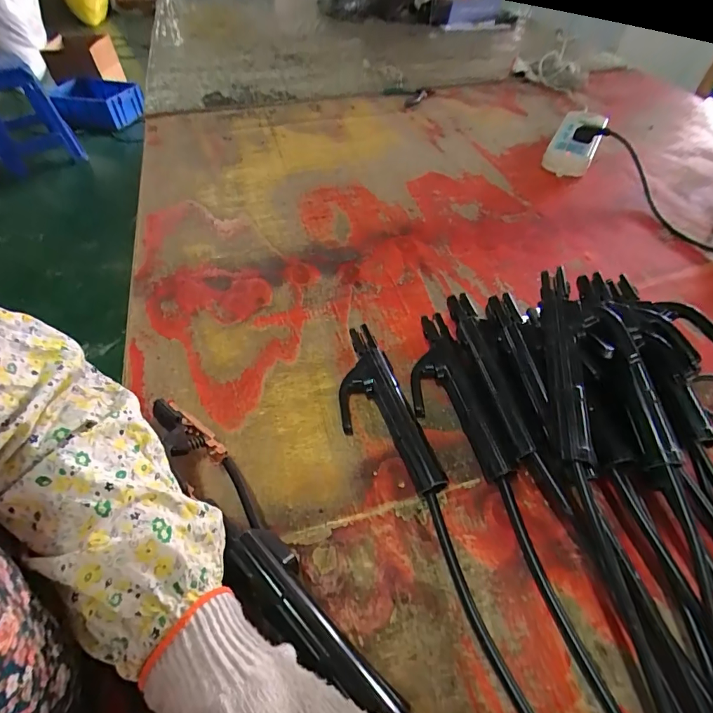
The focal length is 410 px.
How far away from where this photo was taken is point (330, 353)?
0.458 meters

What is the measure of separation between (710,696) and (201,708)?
12.94 inches

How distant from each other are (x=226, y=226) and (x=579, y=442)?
0.528 m

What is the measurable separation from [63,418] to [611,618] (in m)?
0.414

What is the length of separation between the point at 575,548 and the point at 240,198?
0.626 m

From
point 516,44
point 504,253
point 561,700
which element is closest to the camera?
point 561,700

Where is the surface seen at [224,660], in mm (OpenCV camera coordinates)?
(-65, 149, 199)

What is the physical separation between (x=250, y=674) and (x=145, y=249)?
1.726ft

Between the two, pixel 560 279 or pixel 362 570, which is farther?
pixel 560 279

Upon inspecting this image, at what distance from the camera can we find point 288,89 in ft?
3.086

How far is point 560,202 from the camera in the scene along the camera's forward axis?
0.646m

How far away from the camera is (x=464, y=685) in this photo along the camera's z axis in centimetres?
28.3

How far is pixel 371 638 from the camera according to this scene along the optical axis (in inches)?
11.80

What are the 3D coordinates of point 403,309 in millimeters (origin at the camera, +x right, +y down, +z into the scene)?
(57, -57, 492)

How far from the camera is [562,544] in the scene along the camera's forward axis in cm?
33.9

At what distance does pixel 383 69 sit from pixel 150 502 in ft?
3.624

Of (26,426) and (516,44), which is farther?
(516,44)

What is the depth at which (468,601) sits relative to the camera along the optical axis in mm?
315

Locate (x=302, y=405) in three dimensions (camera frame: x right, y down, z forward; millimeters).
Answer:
(-56, 50, 419)

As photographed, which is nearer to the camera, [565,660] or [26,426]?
[26,426]

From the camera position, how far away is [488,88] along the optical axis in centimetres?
102.0

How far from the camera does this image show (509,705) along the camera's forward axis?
0.910 feet

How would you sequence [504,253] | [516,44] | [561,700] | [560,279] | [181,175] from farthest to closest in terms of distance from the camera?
[516,44], [181,175], [504,253], [560,279], [561,700]
